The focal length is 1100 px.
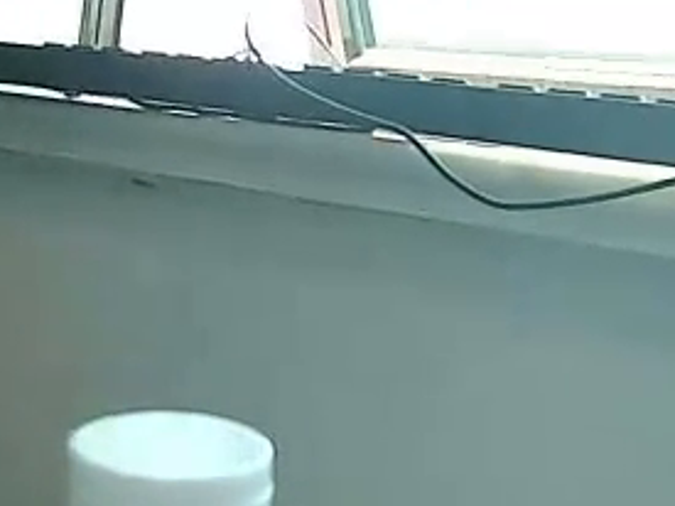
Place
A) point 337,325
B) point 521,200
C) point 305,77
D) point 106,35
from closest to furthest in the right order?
point 521,200, point 305,77, point 337,325, point 106,35

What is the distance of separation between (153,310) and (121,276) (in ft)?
0.10

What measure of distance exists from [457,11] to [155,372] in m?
0.51

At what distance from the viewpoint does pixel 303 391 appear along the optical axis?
0.53 metres

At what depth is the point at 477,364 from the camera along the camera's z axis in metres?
0.48

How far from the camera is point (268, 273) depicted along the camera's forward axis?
1.787 feet

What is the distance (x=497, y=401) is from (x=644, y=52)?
49.3 cm

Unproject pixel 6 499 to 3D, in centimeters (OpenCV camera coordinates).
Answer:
(-20.7, 15.4, 66.5)

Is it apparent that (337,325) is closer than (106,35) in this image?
Yes

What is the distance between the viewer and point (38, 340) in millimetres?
646

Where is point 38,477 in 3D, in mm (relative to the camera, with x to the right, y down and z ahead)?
(-181, 135, 648)

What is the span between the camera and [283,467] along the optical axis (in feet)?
1.77

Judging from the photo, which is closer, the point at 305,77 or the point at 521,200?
the point at 521,200

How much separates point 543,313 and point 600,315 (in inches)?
0.92

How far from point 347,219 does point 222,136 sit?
69mm

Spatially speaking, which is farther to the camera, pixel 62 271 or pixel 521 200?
pixel 62 271

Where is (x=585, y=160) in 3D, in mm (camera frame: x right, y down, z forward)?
(89, -33, 420)

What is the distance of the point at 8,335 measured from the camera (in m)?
0.66

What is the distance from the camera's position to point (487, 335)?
478 millimetres

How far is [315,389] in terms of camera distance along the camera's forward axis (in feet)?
1.74

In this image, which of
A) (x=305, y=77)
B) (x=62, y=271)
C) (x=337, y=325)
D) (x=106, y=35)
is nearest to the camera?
(x=305, y=77)

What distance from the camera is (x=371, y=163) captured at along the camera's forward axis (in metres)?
0.47

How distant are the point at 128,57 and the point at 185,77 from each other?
0.04 m
